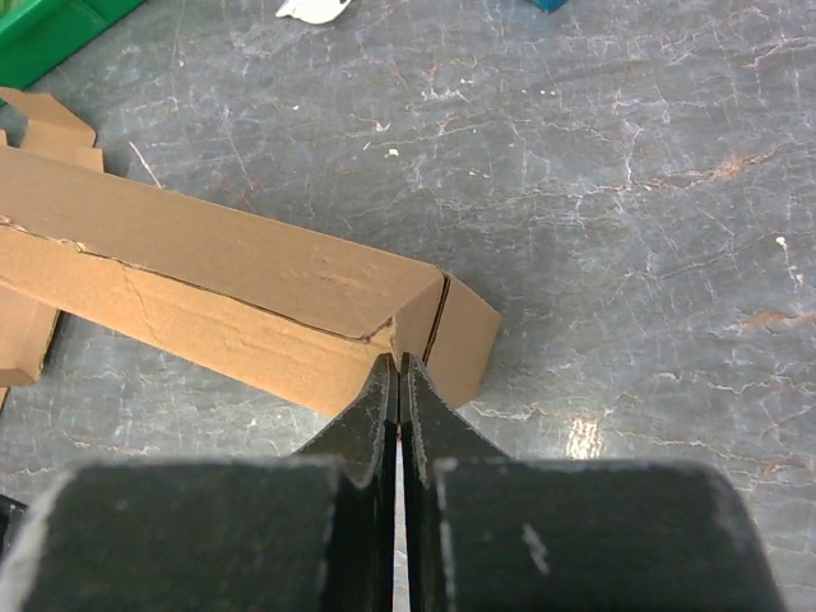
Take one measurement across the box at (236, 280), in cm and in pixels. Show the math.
Physical size ≈ 6.2 cm
Edge pixels: (212, 368), (255, 216)
Apparent size = √((255 - 212)² + (368 - 216)²) = 158 px
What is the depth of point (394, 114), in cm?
38.8
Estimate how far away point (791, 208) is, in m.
0.309
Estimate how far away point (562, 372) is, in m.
0.330
